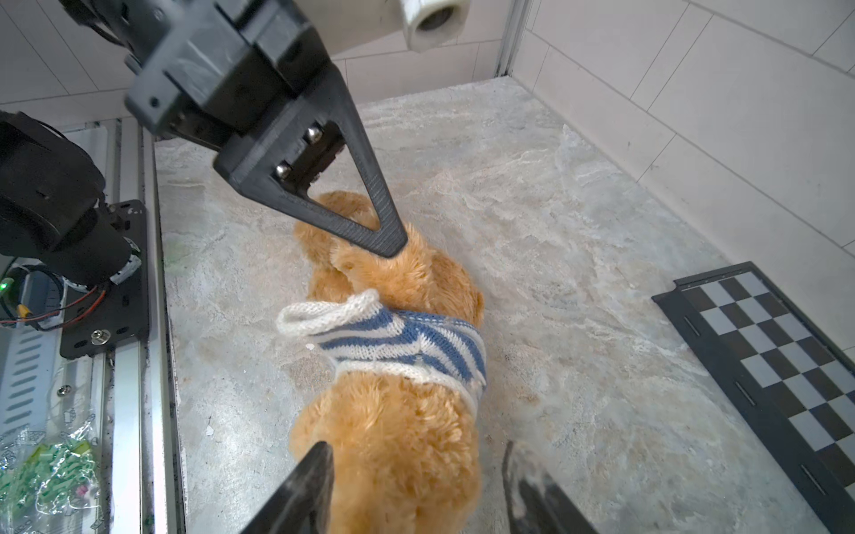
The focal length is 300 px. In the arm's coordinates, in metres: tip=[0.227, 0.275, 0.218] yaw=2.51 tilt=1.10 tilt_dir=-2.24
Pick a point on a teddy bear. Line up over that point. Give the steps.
Teddy bear: pixel (417, 277)
Spot straight below the gripper: (401, 474)
Gap right in the image ~ 0.006 m
Gap up in the image ~ 0.082 m
Image right, in the arm's axes = (cos(yaw), sin(yaw)) = (cos(2.51), sin(2.51)) = (-0.807, 0.590)
Image up, in the arm's axes = (-sin(yaw), cos(yaw)) = (-0.590, -0.807)
Move = gap right * image right + gap up * image up = 0.006 * (-0.807, 0.590) + 0.082 * (-0.590, -0.807) = (-0.053, -0.063) m
Goal = tip + move = (0.227, 0.275) + (-0.053, -0.063) = (0.174, 0.212) m
Distance to move = sqrt((-0.053)**2 + (-0.063)**2) = 0.082 m
Lined up before moving (within 0.02 m)? 0.082 >= 0.02, so no
